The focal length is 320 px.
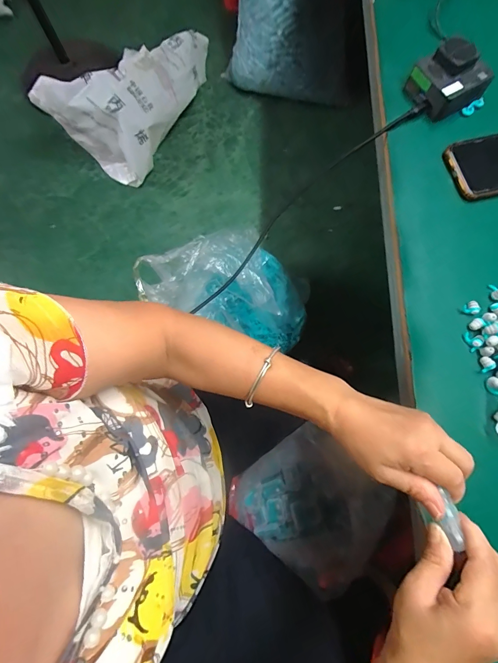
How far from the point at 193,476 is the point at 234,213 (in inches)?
41.65

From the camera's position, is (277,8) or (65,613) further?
(277,8)

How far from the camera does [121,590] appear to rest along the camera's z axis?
0.219m

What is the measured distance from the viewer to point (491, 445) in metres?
0.335

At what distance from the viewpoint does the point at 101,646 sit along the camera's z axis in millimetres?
195

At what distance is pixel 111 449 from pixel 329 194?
1.069 m

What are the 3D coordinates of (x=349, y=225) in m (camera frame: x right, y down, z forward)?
(0.351, -0.370, 1.130)

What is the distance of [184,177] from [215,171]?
0.120m

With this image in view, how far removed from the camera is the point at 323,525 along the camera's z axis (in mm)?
681

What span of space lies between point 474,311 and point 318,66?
3.975 feet

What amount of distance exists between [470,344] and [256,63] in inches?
53.55

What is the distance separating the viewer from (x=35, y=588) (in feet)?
0.554

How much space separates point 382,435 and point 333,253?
0.989 m

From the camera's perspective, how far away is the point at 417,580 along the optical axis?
0.834 ft

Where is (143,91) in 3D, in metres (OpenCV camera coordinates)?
(-0.347, -0.792, 1.066)

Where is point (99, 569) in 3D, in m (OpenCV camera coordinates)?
(-0.097, 0.154, 0.209)

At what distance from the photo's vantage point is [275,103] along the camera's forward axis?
49.87 inches

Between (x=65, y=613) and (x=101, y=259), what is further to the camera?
(x=101, y=259)

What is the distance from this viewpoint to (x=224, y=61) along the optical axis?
132.9 centimetres

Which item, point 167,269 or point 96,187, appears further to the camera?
point 96,187

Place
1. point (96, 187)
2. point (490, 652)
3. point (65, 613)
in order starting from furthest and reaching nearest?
point (96, 187), point (490, 652), point (65, 613)

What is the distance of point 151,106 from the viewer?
110.4 centimetres

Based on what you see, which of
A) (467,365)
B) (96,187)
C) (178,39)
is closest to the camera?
(467,365)
